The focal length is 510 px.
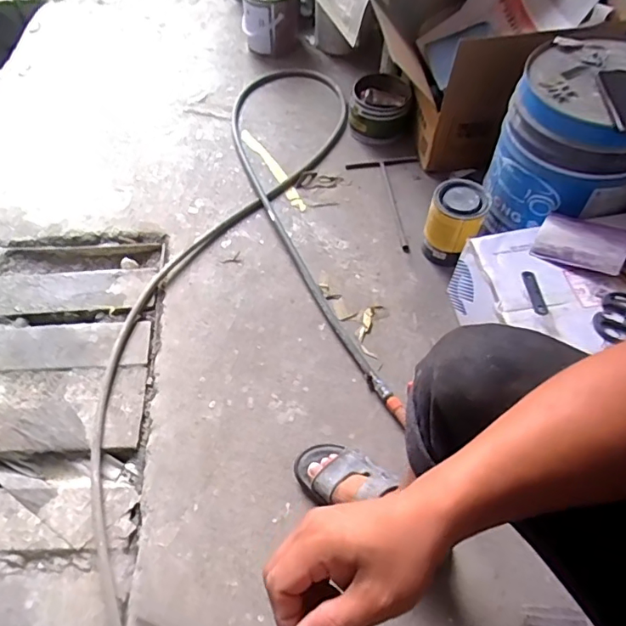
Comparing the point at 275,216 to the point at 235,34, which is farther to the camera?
the point at 235,34

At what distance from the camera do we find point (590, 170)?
88.7 centimetres

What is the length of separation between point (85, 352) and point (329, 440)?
0.51 m

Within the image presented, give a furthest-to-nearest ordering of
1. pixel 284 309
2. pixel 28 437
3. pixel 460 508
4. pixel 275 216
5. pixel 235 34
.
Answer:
pixel 235 34, pixel 275 216, pixel 284 309, pixel 28 437, pixel 460 508

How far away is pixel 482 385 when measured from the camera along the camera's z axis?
0.42 meters

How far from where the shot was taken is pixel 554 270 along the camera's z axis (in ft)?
2.94

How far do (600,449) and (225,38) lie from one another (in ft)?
5.60

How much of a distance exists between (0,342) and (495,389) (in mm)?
961

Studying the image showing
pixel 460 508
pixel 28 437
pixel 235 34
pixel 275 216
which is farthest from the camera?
pixel 235 34

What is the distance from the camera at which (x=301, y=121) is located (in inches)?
55.13

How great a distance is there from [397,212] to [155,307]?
0.59 metres

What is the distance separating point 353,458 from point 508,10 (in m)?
1.05

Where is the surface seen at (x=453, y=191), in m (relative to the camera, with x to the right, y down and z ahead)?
(0.278, -0.240, 1.043)

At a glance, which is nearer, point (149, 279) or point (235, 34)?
point (149, 279)

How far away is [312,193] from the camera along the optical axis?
124.9 cm

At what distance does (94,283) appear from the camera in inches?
42.01

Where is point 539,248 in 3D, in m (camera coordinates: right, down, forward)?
(0.391, -0.111, 0.913)

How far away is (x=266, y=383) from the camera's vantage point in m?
0.95

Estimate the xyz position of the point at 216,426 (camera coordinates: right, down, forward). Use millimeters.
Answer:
(-173, 203, 894)

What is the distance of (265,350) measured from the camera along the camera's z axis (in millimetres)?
992

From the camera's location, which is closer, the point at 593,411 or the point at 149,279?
the point at 593,411

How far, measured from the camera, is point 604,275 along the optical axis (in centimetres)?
87.6

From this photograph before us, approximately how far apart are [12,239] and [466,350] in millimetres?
1120
